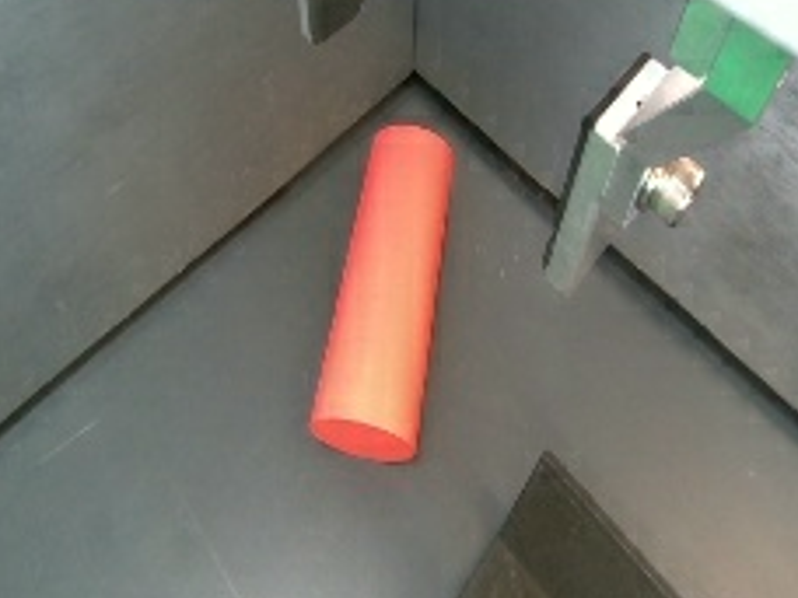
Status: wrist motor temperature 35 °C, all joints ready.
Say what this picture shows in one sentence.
A red-orange cylinder lies on a dark surface in the corner between two dark walls, with parts of some hardware at the edges of the view.
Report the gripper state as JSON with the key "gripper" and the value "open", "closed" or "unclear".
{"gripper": "unclear"}
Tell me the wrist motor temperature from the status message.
35 °C
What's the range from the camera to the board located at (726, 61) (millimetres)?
90 mm
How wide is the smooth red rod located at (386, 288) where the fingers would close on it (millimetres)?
53 mm
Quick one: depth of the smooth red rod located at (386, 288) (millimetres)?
290 mm
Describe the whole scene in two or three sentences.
A smooth red-orange cylinder lies on a dark grey surface, near a corner where two dark walls meet. On the right is a dark bracket-like part with a metal bolt and a green piece behind it. Another dark part juts in at the bottom edge.
